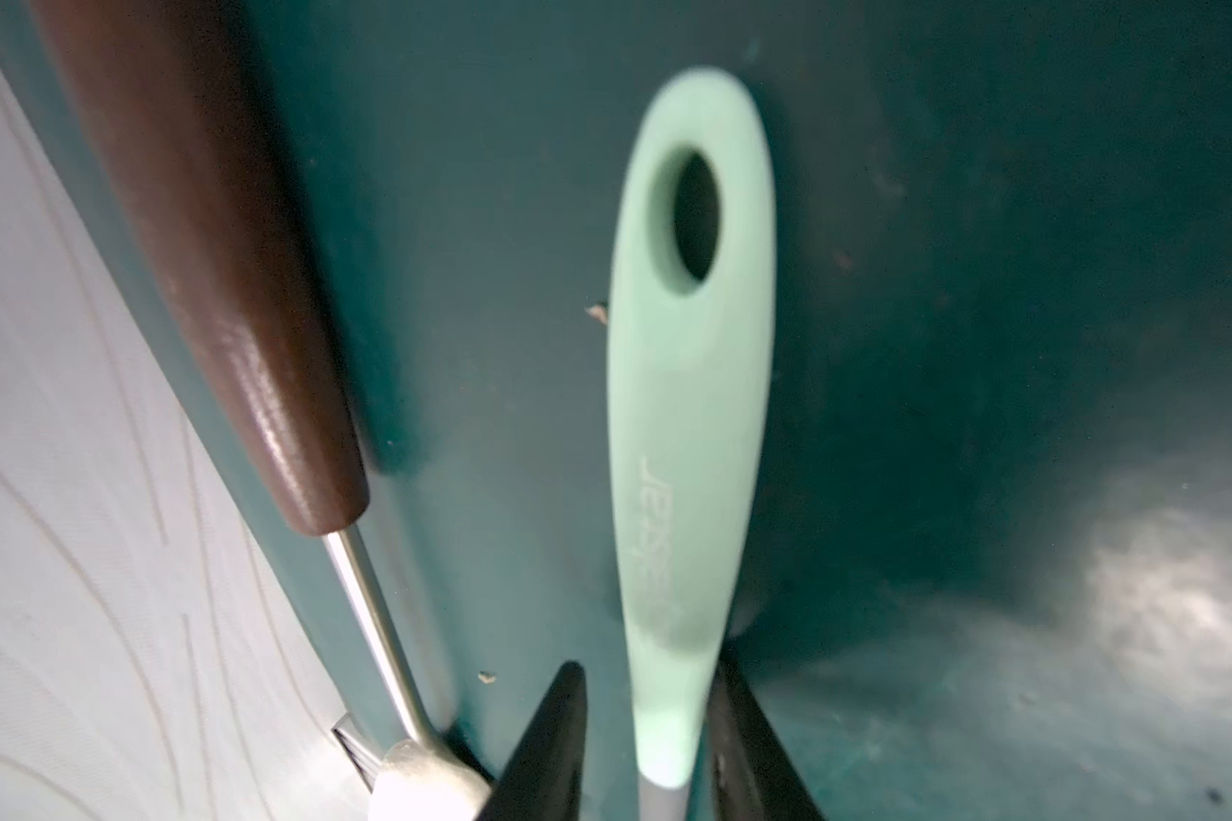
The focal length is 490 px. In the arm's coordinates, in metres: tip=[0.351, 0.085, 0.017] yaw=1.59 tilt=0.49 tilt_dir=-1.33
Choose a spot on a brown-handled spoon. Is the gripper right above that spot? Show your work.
Brown-handled spoon: at (210, 261)
Going straight down, the gripper lands at: (648, 692)
Error right in the picture ≈ -0.073 m
Error up in the picture ≈ 0.072 m
Picture right, in the arm's axes = (cos(yaw), sin(yaw)) = (cos(1.59), sin(1.59)) = (-0.019, 1.000)
Picture up, in the arm's axes = (-sin(yaw), cos(yaw)) = (-1.000, -0.019)
Move = error right · picture right + error up · picture up = -0.073 · (-0.019, 1.000) + 0.072 · (-1.000, -0.019) = (-0.071, -0.074) m
Goal = tip + move = (0.351, 0.085) + (-0.071, -0.074) = (0.280, 0.011) m
Length of the move = √((-0.071)² + (-0.074)²) = 0.103 m
Lined up (within 0.02 m)? 0.103 ≥ 0.02, so no
